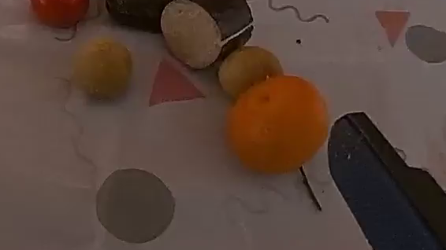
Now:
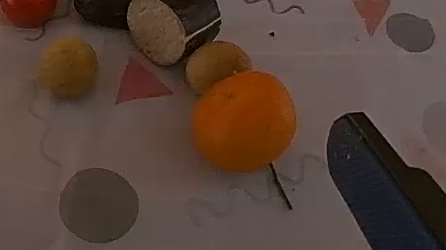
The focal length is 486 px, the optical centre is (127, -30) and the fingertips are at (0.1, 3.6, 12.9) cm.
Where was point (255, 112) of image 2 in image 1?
[290, 115]
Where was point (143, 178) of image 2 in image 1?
[177, 179]
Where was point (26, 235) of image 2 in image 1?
[59, 234]
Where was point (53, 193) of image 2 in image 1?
[89, 192]
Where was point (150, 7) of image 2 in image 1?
[186, 10]
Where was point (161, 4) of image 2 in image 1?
[198, 7]
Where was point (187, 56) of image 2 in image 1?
[220, 61]
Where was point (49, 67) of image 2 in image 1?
[84, 66]
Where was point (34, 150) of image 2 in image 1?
[67, 149]
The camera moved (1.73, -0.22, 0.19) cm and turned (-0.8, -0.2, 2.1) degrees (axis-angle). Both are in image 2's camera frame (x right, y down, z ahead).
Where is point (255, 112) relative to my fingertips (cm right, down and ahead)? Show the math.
In image 1: (290, 115)
Lens distortion: too large to triangulate
Depth by eye ≈ 16.9 cm
Right of the camera ≈ 4.7 cm
Down from the camera ≈ 5.2 cm
Offset = (right, down, depth) - fingertips = (4.7, 5.2, 16.9) - (0.1, 3.6, 12.9) = (4.6, 1.6, 4.0) cm
Would closing now pinch that exact spot? no
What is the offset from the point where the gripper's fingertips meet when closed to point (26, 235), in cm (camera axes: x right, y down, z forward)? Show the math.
In image 1: (59, 234)
Lens distortion: too large to triangulate
Depth by eye ≈ 15.7 cm
Right of the camera ≈ -3.7 cm
Down from the camera ≈ 9.8 cm
Offset = (right, down, depth) - fingertips = (-3.7, 9.8, 15.7) - (0.1, 3.6, 12.9) = (-3.8, 6.2, 2.8) cm
Would closing now pinch that exact spot? no
